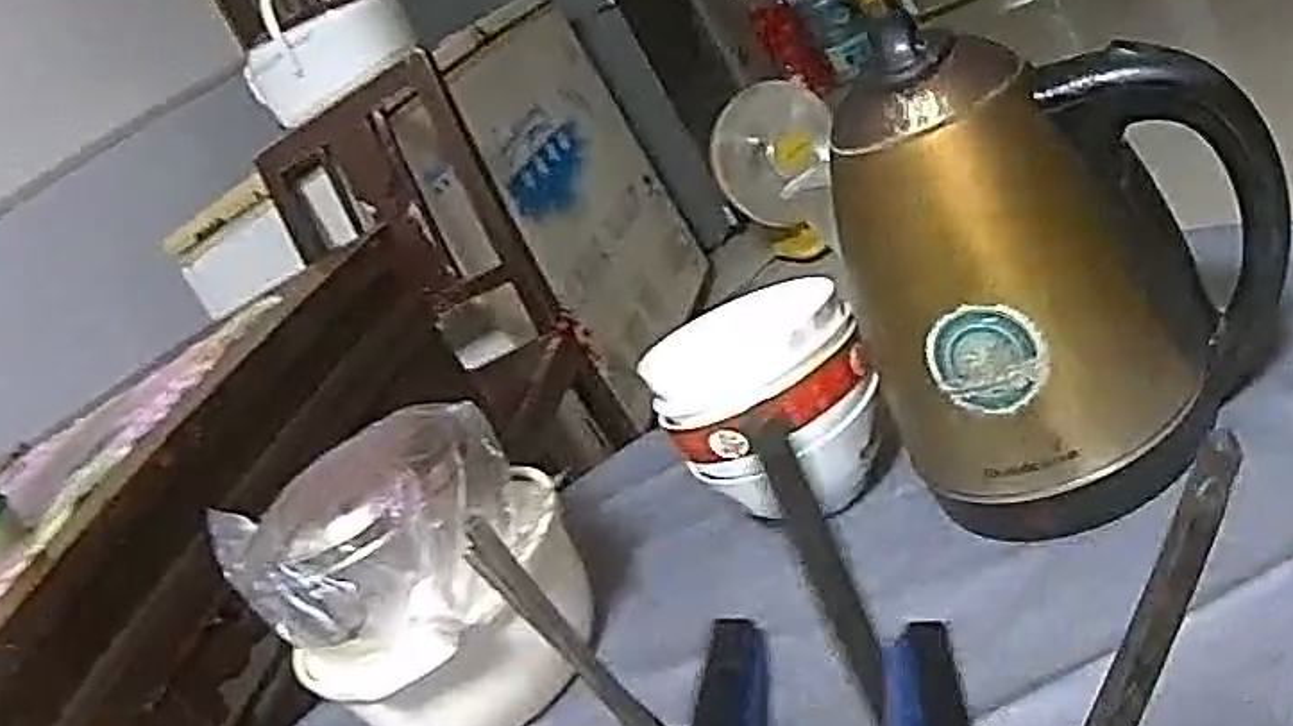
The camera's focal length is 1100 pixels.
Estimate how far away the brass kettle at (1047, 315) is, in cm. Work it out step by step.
True size ≈ 21.5 cm
Edge pixels: (1026, 539), (1073, 60)
Apparent size = √((1073 − 1026)² + (539 − 60)²) = 481 px
Depth = focal length × true size ÷ apparent size = 1100 × 21.5 ÷ 481 = 49.2 cm
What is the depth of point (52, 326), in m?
1.581
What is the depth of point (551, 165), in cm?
221.9
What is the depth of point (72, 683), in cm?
53.9
